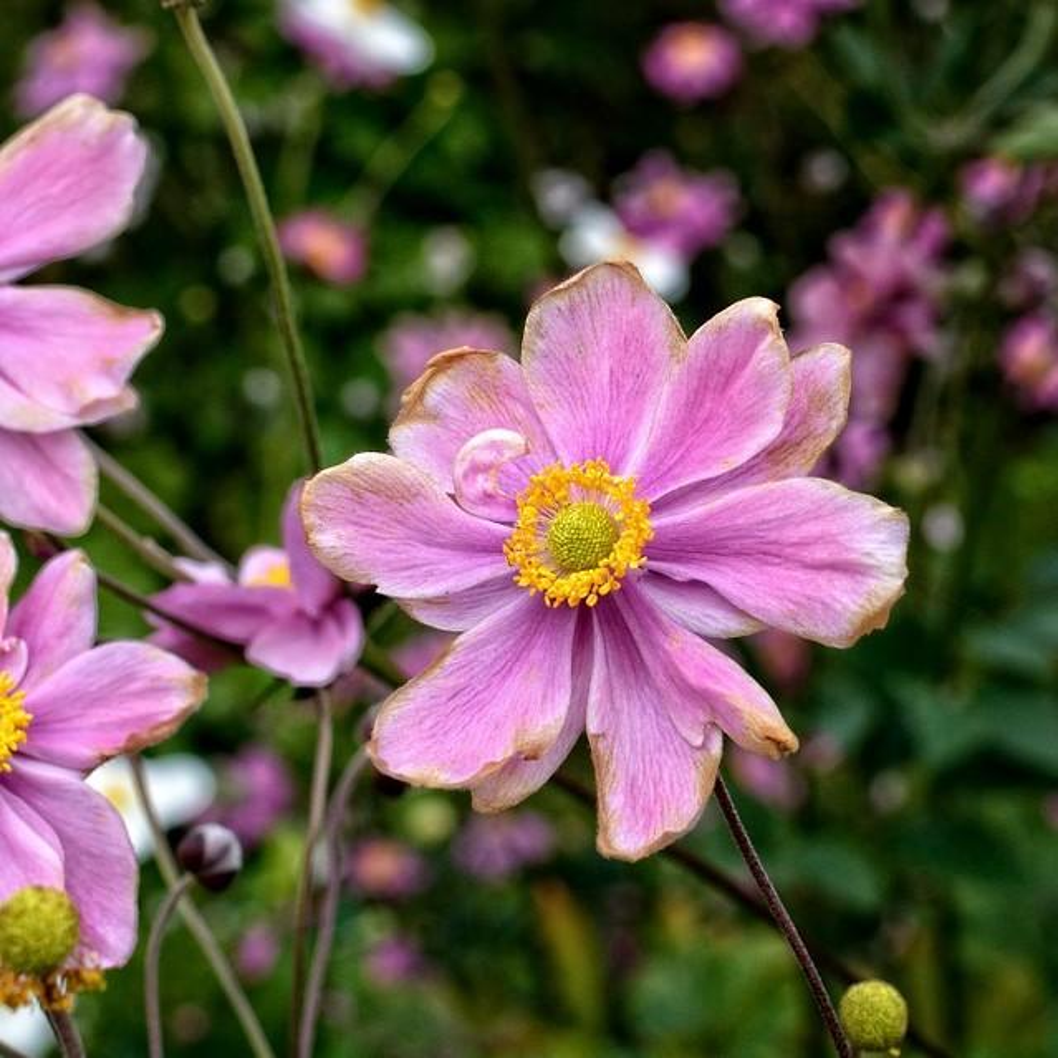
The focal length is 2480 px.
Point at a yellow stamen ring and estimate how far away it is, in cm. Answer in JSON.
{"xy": [578, 533], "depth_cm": 27.0}
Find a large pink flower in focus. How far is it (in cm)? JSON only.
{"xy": [610, 547], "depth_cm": 27.3}
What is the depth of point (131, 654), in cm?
27.2
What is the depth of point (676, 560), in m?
0.276
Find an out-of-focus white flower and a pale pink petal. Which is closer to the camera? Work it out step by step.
Out-of-focus white flower: at (621, 245), depth ≈ 79.2 cm
Pale pink petal: at (641, 749), depth ≈ 26.5 cm
Compare the depths: 26.5 < 79.2
Closer to the camera: pale pink petal
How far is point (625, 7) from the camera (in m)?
0.970
